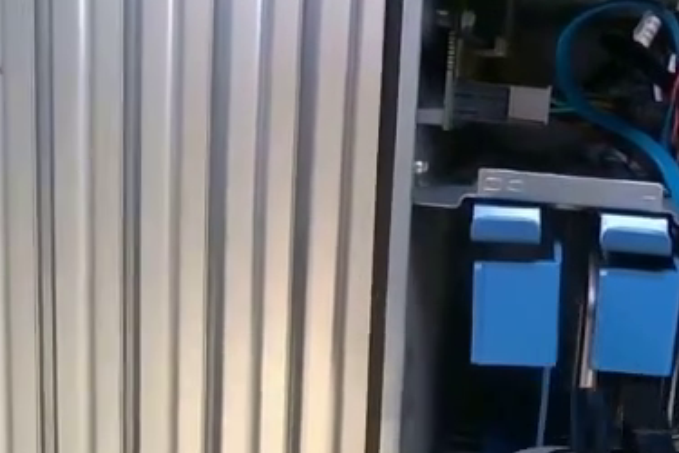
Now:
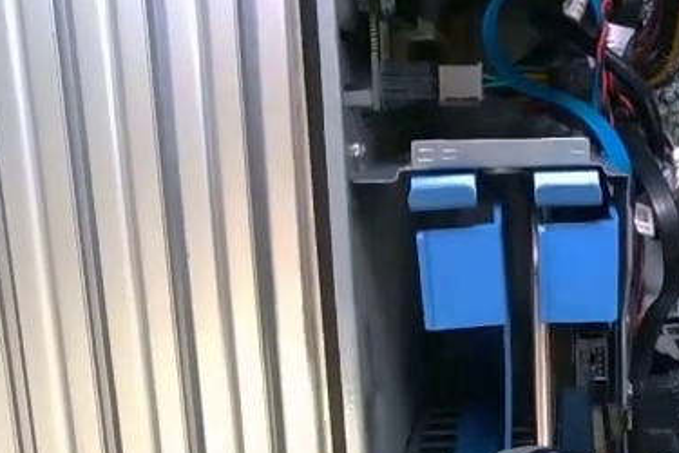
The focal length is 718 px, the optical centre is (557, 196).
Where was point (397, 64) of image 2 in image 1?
[471, 84]
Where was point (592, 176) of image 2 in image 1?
[661, 224]
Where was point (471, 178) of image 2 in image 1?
[536, 212]
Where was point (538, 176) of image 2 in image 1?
[606, 218]
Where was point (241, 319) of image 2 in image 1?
[272, 311]
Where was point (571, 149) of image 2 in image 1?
[643, 194]
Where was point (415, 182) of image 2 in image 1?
[479, 210]
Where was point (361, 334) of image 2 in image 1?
[405, 361]
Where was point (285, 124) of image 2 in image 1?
[337, 119]
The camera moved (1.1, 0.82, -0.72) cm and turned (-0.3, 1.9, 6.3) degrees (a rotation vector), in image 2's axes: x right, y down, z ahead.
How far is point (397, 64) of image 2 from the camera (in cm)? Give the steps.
In image 1: (471, 84)
Lens distortion: small
Corrected for the turn = (471, 84) rotated by (0.3, -1.9, -6.3) degrees = (435, 91)
Shift in x = 435 − 397 = 38 px
Pixels from centre = 435 − 557 = -122 px
Depth = (focal length × move right − pixels from centre × move ahead) / shift = (718 × 1.1 − (-122) × (-0.72)) / 38 = (789.8 − 87.84) / 38 = 701.96 / 38 = 18.5 cm
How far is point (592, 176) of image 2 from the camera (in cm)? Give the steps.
In image 1: (661, 224)
Lens distortion: small
Corrected for the turn = (661, 224) rotated by (0.3, -1.9, -6.3) degrees = (639, 210)
Shift in x = 639 − 592 = 47 px
Pixels from centre = 639 − 557 = 82 px
Depth = (focal length × move right − pixels from centre × move ahead) / shift = (718 × 1.1 − 82 × (-0.72)) / 47 = (789.8 − (-59.04)) / 47 = 848.84 / 47 = 18.1 cm
